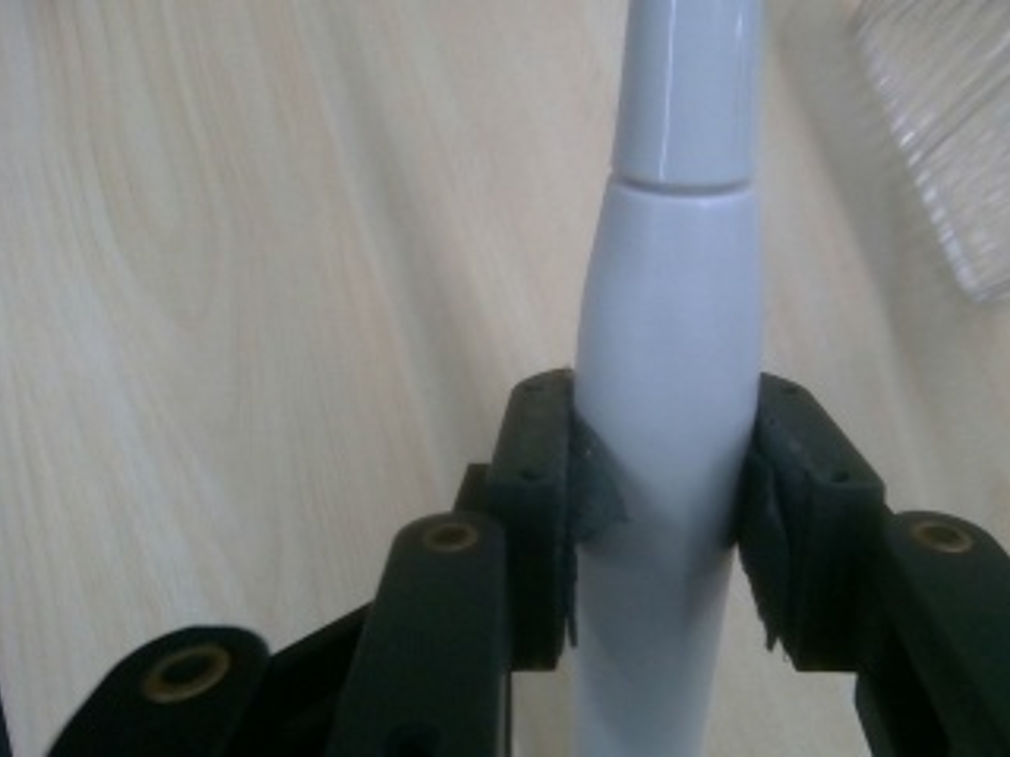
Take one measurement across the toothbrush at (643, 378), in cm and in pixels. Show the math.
Physical span ≈ 2.2 cm
Opposite edges: (579, 378), (759, 378)
Apparent span = 759 − 579 = 180 px
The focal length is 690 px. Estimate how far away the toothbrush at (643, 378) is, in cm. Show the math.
Depth = focal length × physical span ÷ apparent span = 690 × 2.2 ÷ 180 = 8.4 cm
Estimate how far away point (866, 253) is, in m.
0.20
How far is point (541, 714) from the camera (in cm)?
17.1
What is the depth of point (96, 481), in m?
0.17
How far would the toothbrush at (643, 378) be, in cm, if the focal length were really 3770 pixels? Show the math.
Depth = focal length × physical span ÷ apparent span = 3770 × 2.2 ÷ 180 = 46.1 cm
